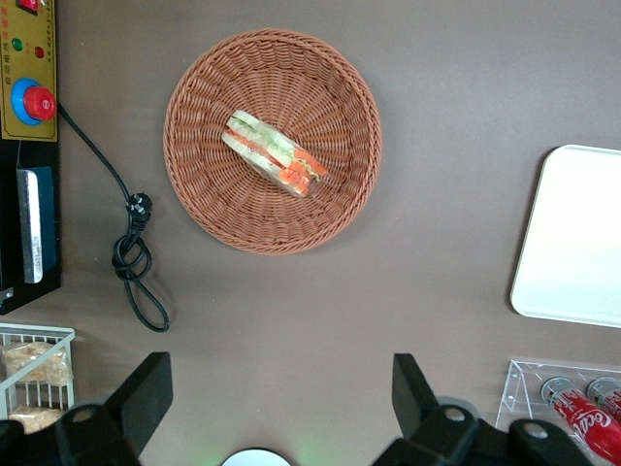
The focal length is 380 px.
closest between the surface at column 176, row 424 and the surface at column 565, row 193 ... The surface at column 565, row 193.
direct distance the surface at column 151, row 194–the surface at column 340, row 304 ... 33.9 cm.
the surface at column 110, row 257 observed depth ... 59.9 cm.
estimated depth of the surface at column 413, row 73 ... 52.6 cm.
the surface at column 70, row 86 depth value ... 54.4 cm.
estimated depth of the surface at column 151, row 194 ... 57.5 cm.
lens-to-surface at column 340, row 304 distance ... 60.5 cm.
